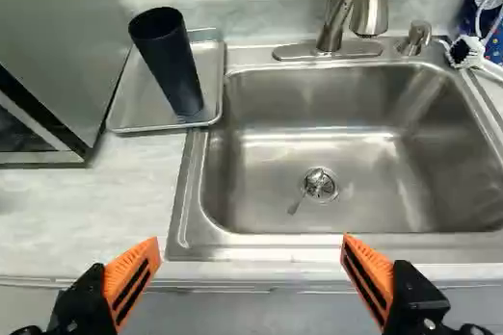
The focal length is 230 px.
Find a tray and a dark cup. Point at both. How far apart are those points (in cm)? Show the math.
Tray: pixel (141, 109), depth ≈ 50.7 cm
Dark cup: pixel (172, 48), depth ≈ 35.3 cm
Gap in the image plane ≈ 12.5 cm
Depth gap = 50.7 - 35.3 = 15.4 cm
Distance = √(gap in the image plane² + depth gap²) = √(12.5² + 15.4²) = 19.8 cm
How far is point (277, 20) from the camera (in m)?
0.569
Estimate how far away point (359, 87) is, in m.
0.582
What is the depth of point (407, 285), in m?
0.117
